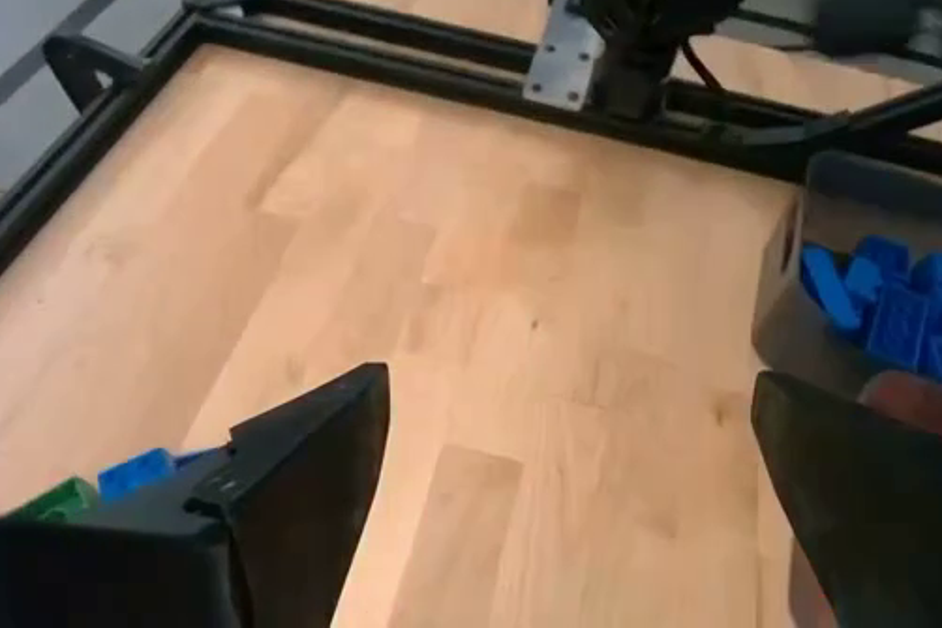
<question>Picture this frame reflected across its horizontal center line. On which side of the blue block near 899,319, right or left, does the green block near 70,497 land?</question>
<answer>left</answer>
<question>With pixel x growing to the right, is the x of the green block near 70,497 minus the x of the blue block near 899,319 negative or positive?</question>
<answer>negative</answer>
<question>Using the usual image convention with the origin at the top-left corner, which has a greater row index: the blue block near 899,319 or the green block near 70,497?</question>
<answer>the green block</answer>
